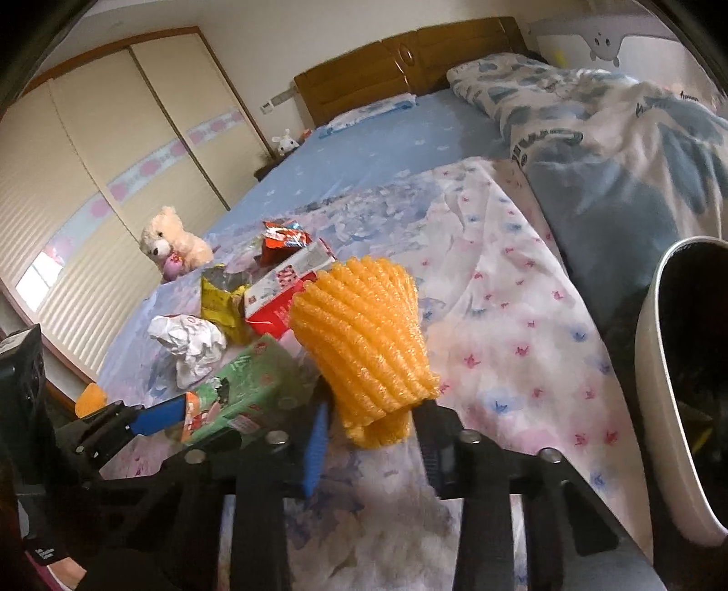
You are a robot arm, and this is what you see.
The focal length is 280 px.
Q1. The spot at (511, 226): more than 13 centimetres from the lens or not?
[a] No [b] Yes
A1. [b]

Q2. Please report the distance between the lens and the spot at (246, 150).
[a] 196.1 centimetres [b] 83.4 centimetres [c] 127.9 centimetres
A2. [a]

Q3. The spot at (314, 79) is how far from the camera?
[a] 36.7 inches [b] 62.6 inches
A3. [b]

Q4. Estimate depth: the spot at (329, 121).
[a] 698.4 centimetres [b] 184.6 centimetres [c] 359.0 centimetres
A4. [b]

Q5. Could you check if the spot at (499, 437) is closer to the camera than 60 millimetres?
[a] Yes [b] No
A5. [b]

